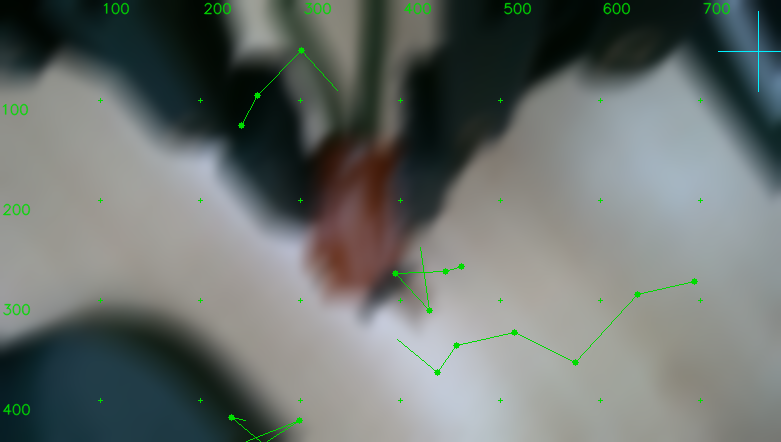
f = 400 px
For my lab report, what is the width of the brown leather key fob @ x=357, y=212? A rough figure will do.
1 inch
